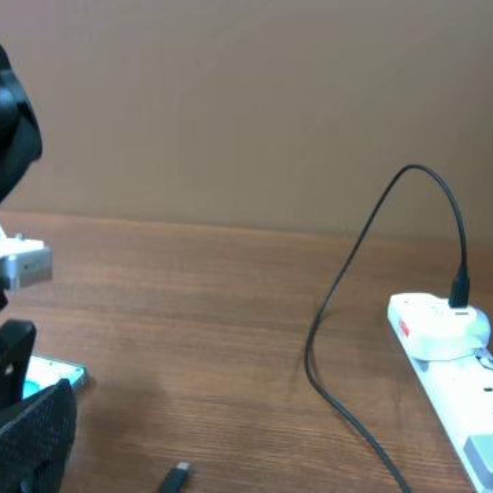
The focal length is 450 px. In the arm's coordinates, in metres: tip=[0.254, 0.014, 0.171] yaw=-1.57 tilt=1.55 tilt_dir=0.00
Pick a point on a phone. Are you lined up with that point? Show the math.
Phone: pixel (45, 370)
Spot straight below the gripper: below the image
Gap right in the image ≈ -0.187 m
Gap up in the image ≈ 0.203 m
Image right, in the arm's axes = (cos(yaw), sin(yaw)) = (cos(-1.57), sin(-1.57)) = (0.001, -1.000)
Image up, in the arm's axes = (-sin(yaw), cos(yaw)) = (1.000, 0.001)
Move = gap right × image right + gap up × image up = -0.187 × (0.001, -1.000) + 0.203 × (1.000, 0.001) = (0.203, 0.187) m
New position = tip + move = (0.254, 0.014) + (0.203, 0.187) = (0.457, 0.201) m
Length of the move = √(0.203² + 0.187²) = 0.276 m
Lined up (within 0.02 m)? 0.276 ≥ 0.02, so no
